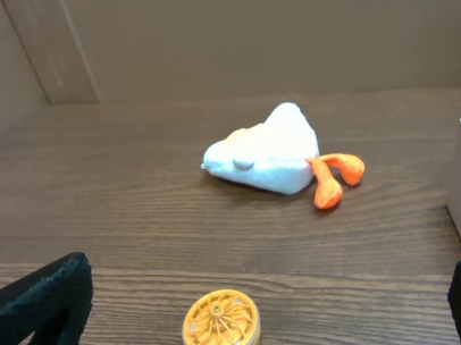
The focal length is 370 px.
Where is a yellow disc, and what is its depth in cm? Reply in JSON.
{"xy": [223, 317], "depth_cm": 24.5}
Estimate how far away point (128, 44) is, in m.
0.610
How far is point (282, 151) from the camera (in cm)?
35.6
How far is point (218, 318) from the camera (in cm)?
24.4
